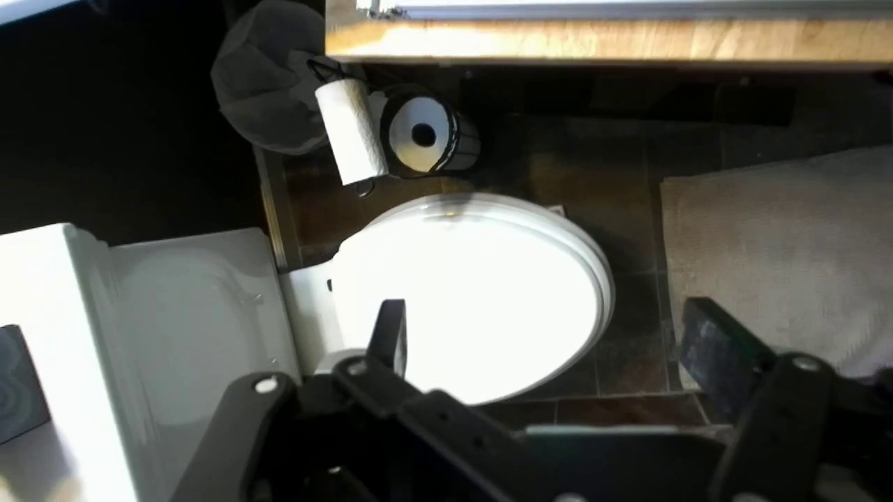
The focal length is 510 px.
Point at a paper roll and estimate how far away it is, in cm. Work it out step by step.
Location: (353, 132)
Edges: (337, 79), (367, 179)
Span in pixels = √((367 - 337)² + (179 - 79)²) = 104 px
Actual span ≈ 11.8 cm
Distance = focal length × actual span / span in pixels = 510 × 11.8 / 104 = 57.9 cm
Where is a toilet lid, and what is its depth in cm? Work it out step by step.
Location: (482, 291)
Edges: (332, 267), (593, 341)
Span in pixels = √((593 - 332)² + (341 - 267)²) = 271 px
Actual span ≈ 44.5 cm
Distance = focal length × actual span / span in pixels = 510 × 44.5 / 271 = 83.7 cm
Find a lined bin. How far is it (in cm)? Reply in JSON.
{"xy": [264, 83], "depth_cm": 108.3}
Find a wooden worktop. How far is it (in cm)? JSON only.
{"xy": [593, 40], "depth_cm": 43.1}
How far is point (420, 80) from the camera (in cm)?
99.6
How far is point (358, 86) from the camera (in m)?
0.606
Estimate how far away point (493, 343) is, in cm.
83.4
